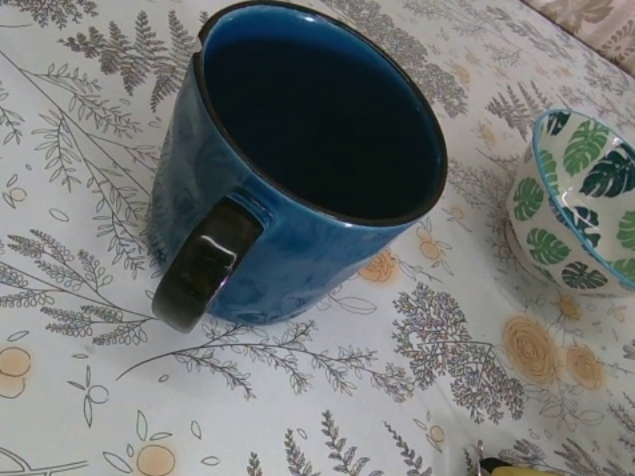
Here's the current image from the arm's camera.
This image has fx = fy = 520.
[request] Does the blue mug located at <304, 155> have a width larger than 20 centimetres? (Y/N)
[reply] N.
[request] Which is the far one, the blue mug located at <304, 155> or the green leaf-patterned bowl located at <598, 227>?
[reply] It's the green leaf-patterned bowl.
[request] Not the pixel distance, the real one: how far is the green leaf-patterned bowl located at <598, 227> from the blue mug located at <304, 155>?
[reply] About 227 millimetres.
